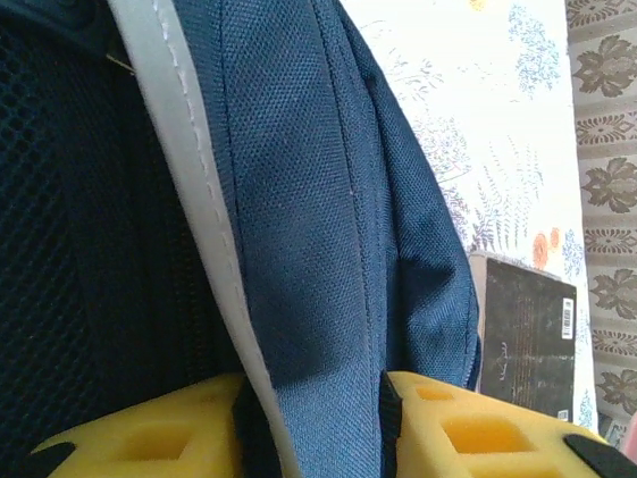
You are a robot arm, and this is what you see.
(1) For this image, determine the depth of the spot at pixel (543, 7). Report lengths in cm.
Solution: Close to 42.1 centimeters.
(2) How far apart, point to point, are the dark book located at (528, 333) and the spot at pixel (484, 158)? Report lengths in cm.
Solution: Somewhere around 14.6 centimeters.
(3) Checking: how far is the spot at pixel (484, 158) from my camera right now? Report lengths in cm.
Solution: Roughly 33.7 centimeters from the viewpoint.
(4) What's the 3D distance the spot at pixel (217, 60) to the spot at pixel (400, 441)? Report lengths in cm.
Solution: approx 7.1 centimeters
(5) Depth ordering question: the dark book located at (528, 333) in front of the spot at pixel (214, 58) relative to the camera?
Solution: No
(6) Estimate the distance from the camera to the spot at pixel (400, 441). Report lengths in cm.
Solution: Estimated at 7.8 centimeters.
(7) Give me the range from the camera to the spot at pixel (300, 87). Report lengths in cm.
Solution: It's 8.3 centimeters away.
